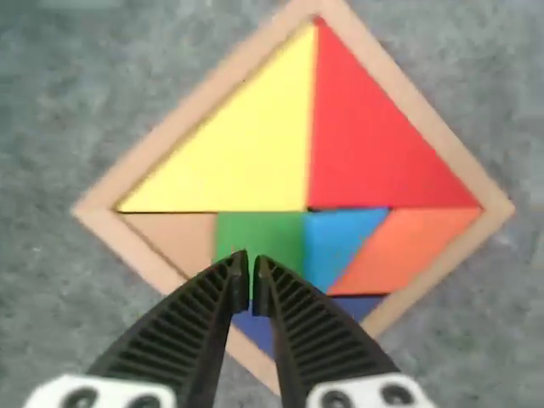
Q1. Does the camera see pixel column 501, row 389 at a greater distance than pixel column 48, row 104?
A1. yes

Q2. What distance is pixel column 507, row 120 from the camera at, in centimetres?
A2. 16.1 centimeters

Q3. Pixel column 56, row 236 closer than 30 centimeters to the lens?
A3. yes

